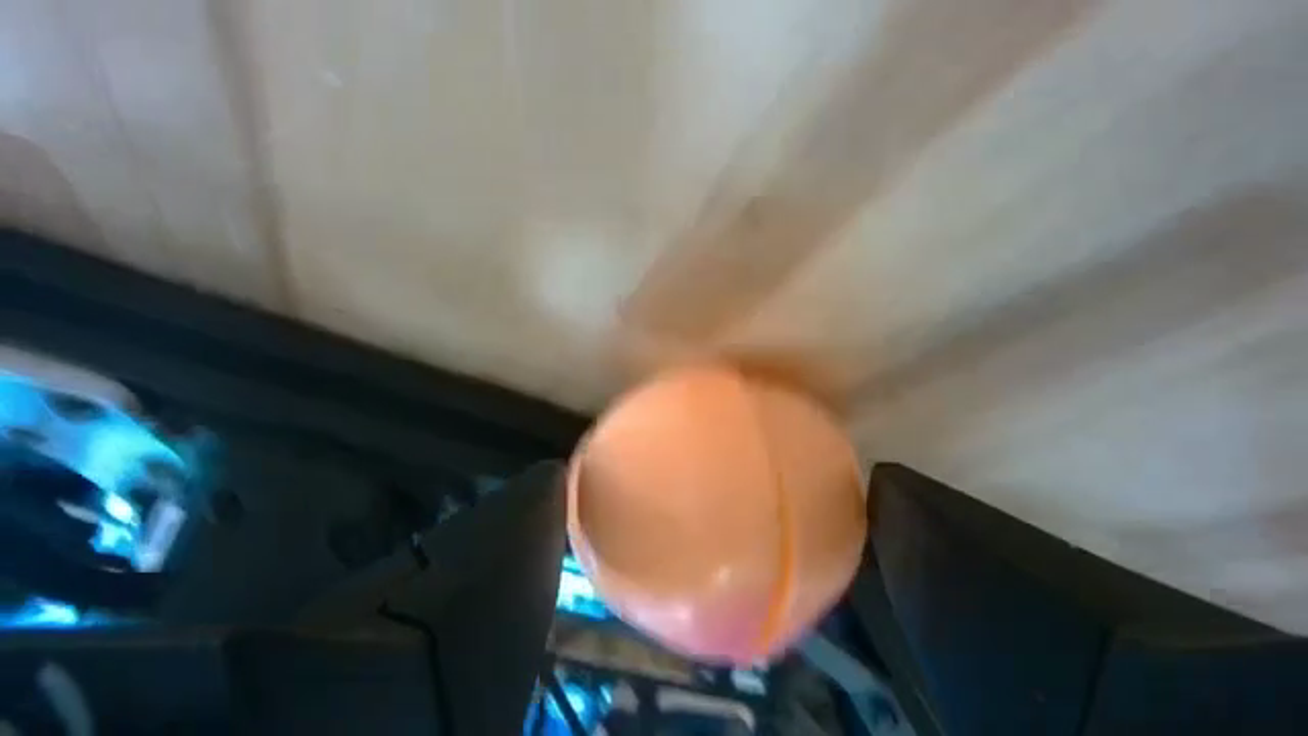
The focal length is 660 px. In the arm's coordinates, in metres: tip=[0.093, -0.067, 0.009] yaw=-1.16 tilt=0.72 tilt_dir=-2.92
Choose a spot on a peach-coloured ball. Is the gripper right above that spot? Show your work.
Peach-coloured ball: pixel (716, 512)
Where the gripper would land: (720, 490)
Offset right in the picture ~ 0.000 m
Offset up in the picture ~ 0.002 m
Picture right, in the arm's axes = (cos(yaw), sin(yaw)) = (cos(-1.16), sin(-1.16)) = (0.399, -0.917)
Picture up, in the arm's axes = (-sin(yaw), cos(yaw)) = (0.917, 0.399)
Move = offset right * picture right + offset up * picture up = 0.000 * (0.399, -0.917) + 0.002 * (0.917, 0.399) = (0.002, 0.001) m
New position = tip + move = (0.093, -0.067) + (0.002, 0.001) = (0.095, -0.066) m
Distance to move = sqrt(0.002**2 + 0.001**2) = 0.002 m
Lined up (within 0.02 m)? 0.002 < 0.02, so yes
